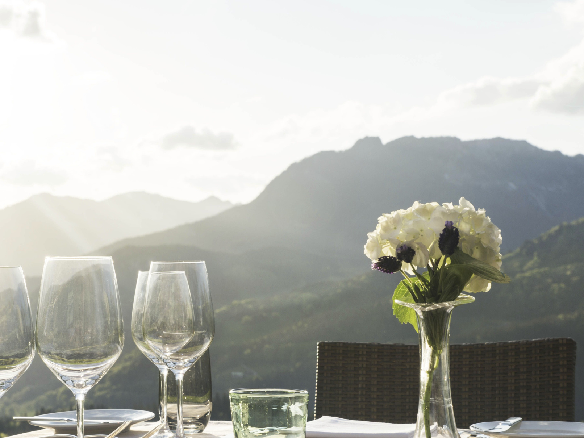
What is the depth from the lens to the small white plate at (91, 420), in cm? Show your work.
Opposite edges: (14, 419), (154, 413)
Real size across the view ≈ 29.1 cm
Apparent size = √((154 - 14)² + (419 - 413)²) = 140 px
Focal length ≈ 740 px
Depth = focal length · real size / apparent size = 740 · 29.1 / 140 = 153.8 cm
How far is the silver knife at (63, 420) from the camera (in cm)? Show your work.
Opposite edges: (13, 419), (127, 420)
Real size across the view ≈ 23.3 cm
Apparent size = √((127 - 13)² + (420 - 419)²) = 114 px
Depth = focal length · real size / apparent size = 740 · 23.3 / 114 = 151.2 cm
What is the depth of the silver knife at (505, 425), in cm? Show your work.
Opposite edges: (485, 431), (522, 418)
Real size across the view ≈ 6.9 cm
Apparent size = √((522 - 485)² + (431 - 418)²) = 39 px
Depth = focal length · real size / apparent size = 740 · 6.9 / 39 = 130.9 cm
